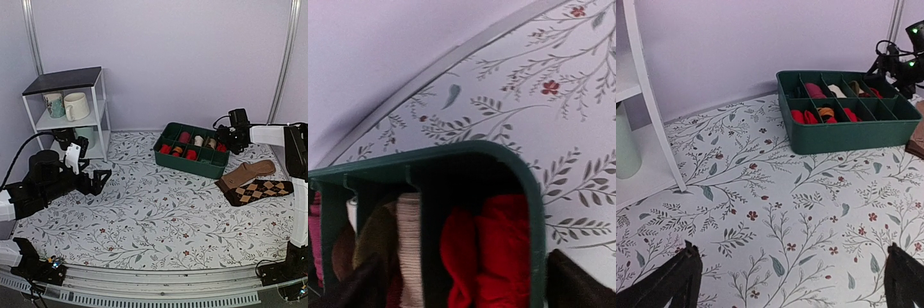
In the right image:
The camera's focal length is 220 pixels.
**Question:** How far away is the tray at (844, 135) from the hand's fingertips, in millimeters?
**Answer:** 341 mm from the fingertips.

